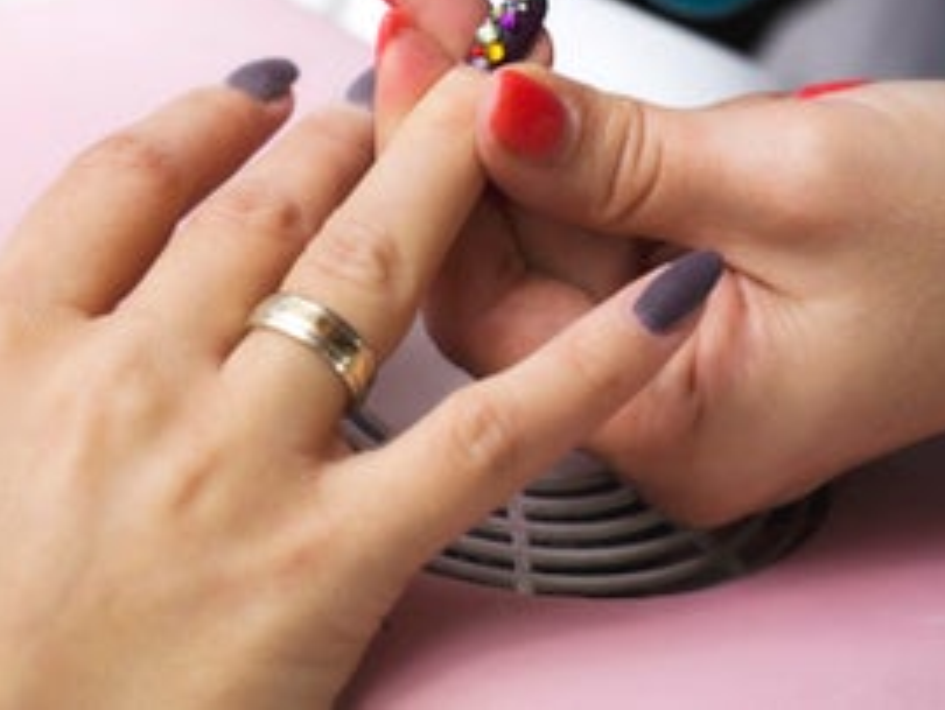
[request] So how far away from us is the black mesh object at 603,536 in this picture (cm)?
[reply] 44.3 centimeters
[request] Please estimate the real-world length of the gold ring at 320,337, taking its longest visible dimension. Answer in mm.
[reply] 20 millimeters
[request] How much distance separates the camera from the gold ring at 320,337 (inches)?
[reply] 15.9 inches
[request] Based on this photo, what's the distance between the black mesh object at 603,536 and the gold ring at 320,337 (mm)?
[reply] 71 millimeters
